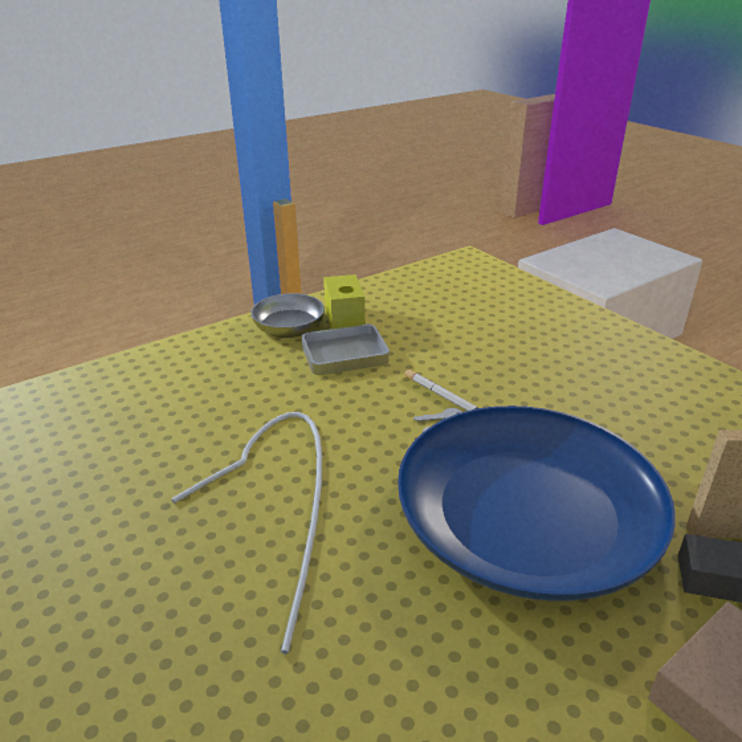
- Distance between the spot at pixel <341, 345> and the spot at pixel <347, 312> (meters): 0.05
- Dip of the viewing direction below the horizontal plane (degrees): 33
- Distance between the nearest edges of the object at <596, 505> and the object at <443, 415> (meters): 0.03
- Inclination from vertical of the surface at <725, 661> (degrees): 90
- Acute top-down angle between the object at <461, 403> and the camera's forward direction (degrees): 42
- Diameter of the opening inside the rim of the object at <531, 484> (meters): 0.22
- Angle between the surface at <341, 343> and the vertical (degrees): 88
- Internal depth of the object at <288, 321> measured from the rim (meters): 0.02
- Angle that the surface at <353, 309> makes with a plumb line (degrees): 0
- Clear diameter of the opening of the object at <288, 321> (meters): 0.09
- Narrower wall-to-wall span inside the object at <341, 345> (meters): 0.07
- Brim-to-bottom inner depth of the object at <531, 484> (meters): 0.03
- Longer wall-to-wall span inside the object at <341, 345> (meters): 0.09
